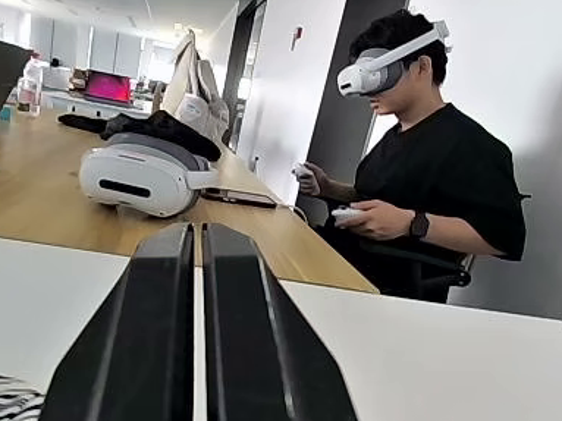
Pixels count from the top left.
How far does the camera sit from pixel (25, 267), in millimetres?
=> 383 millimetres
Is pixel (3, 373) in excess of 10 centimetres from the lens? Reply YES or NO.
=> YES
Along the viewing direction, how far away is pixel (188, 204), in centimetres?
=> 64.5 centimetres
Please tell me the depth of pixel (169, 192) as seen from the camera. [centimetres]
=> 60.8 centimetres
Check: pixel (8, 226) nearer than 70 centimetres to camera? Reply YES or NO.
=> YES
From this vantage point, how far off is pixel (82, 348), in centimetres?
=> 6.0 centimetres
